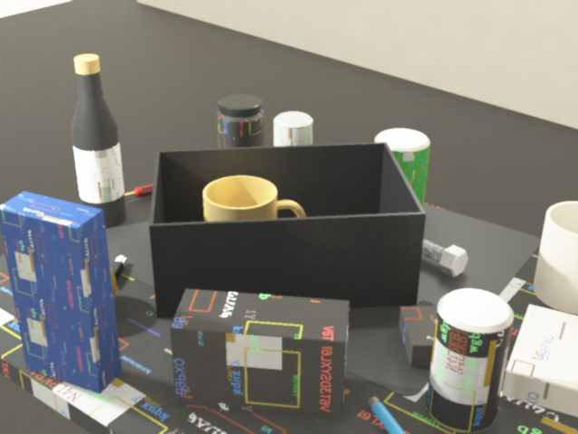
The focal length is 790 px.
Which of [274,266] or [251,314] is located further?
[274,266]

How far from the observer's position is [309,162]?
1040 millimetres

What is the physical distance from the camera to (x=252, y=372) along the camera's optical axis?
0.74 metres

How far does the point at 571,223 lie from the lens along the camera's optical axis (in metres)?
0.95

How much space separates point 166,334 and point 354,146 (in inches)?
13.93

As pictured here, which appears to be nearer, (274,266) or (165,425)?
(165,425)

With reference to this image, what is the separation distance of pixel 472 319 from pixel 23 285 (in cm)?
42.1

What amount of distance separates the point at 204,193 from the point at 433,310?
29.9cm

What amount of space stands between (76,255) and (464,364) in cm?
35.9

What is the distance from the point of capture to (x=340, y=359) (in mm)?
720

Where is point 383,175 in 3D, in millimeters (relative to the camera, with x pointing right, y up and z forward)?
(125, 54, 1053)

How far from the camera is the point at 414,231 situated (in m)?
0.88

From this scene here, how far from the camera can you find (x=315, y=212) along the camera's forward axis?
1.08 m

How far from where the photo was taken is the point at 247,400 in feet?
2.48

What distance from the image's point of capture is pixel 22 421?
2.02 metres

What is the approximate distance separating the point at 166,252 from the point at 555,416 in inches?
16.77

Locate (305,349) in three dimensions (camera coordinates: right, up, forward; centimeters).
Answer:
(1.5, -12.0, 71.9)

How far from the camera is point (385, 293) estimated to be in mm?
913

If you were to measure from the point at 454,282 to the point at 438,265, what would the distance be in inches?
1.62

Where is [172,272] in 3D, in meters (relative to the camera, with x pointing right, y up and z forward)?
(-0.129, -0.061, 0.870)
